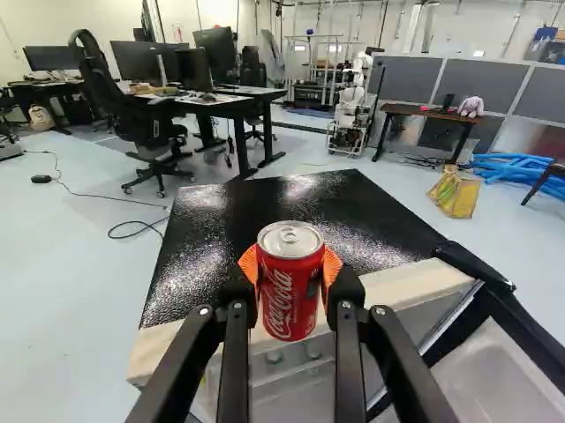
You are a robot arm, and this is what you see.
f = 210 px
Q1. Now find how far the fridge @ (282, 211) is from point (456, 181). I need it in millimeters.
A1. 2054

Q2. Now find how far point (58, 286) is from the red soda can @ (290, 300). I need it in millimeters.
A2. 1681

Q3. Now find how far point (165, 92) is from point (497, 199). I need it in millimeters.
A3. 3428

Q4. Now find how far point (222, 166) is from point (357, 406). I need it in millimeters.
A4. 2785

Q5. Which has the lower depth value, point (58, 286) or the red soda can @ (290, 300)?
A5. red soda can @ (290, 300)

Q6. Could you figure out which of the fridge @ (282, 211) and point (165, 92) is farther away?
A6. point (165, 92)

